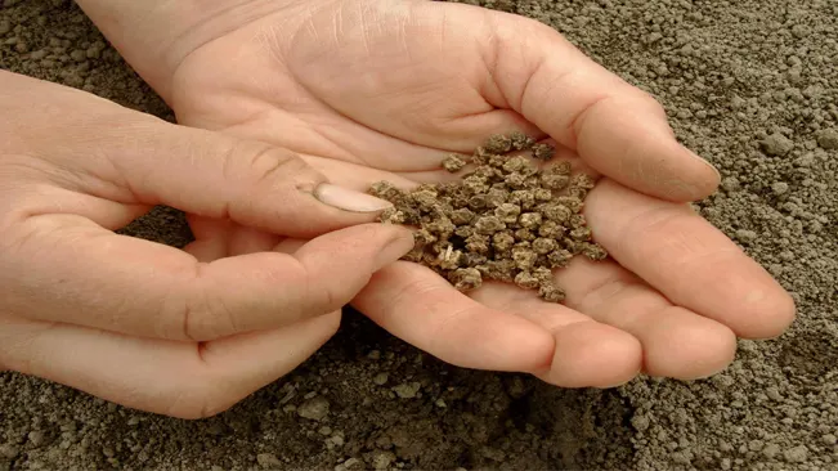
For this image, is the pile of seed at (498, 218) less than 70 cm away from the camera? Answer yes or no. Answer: Yes
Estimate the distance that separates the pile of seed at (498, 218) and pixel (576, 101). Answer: 3.5 cm
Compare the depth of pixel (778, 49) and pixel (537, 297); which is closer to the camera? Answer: Pixel (537, 297)
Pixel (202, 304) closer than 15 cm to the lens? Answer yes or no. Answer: No
